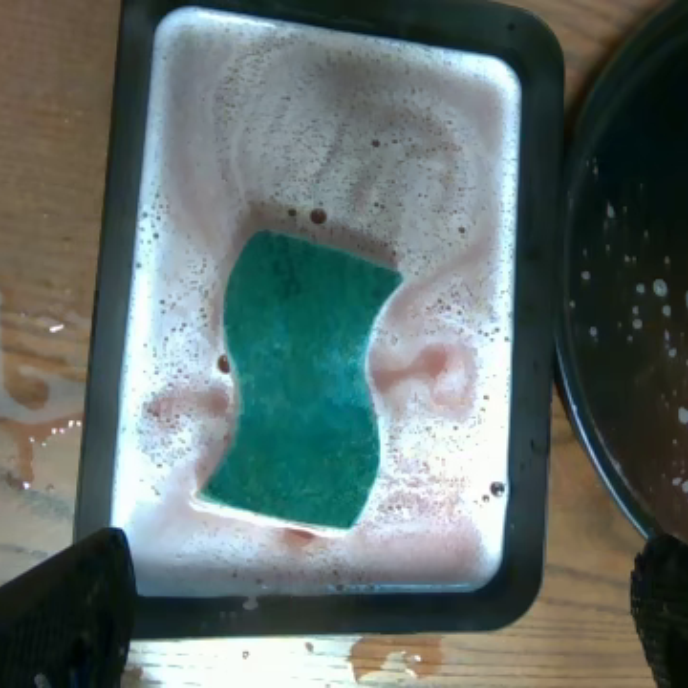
depth reading for the green sponge seen at <306, 297> (centimetres): 27
L/R of the green sponge seen at <306, 297> w.r.t. gripper: left
